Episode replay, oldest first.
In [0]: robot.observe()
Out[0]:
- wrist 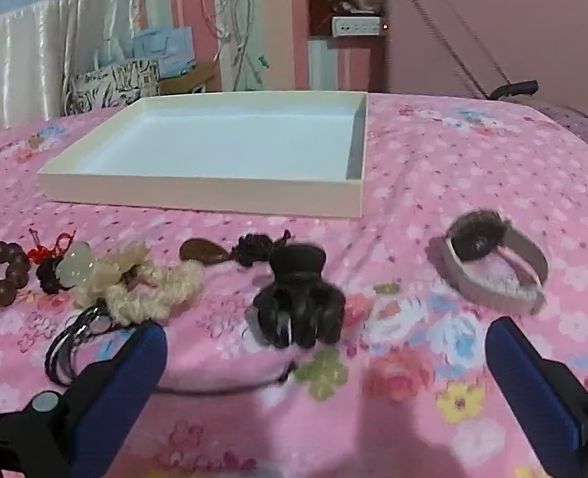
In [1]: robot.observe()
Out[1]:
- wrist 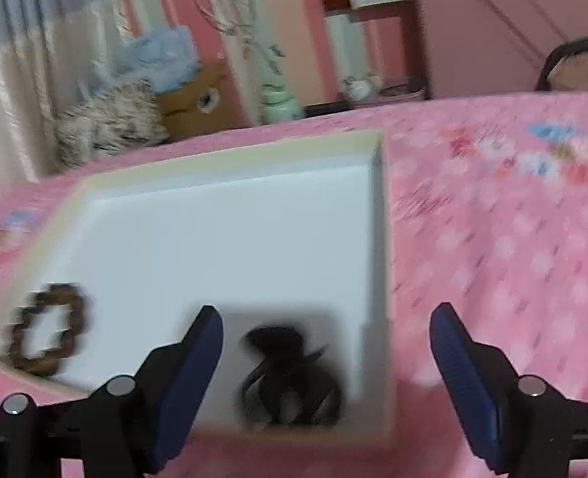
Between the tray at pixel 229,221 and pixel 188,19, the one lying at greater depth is pixel 188,19.
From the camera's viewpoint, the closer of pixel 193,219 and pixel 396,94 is pixel 193,219.
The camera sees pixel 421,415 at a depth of 16.1 centimeters.
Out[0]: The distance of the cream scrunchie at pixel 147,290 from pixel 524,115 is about 52.6 centimeters.
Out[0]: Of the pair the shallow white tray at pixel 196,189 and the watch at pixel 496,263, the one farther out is the shallow white tray.
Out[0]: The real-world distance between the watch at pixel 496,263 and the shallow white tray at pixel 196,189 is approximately 23.3 centimeters.
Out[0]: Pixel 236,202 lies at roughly 30.0 centimeters from the camera.
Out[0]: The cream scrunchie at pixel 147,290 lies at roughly 22.0 centimeters from the camera.
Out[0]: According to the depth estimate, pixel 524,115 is 46.7 centimeters from the camera.
